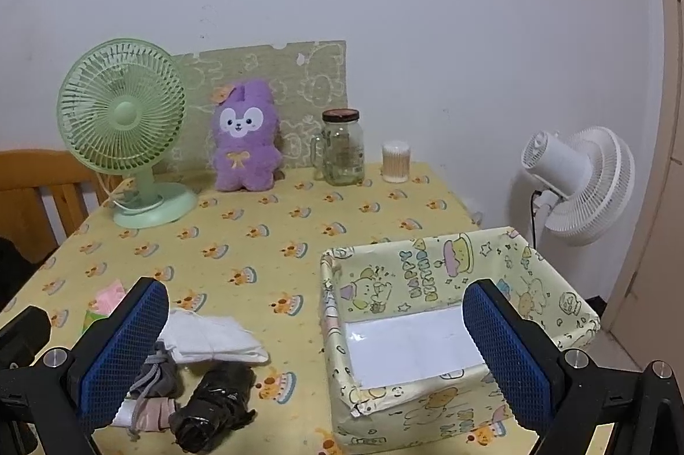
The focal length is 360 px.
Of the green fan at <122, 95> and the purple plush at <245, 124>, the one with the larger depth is the purple plush.
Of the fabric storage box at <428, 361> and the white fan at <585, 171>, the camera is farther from the white fan.
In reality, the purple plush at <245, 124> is 12.2 cm wide.
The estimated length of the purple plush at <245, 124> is 22.1 cm.
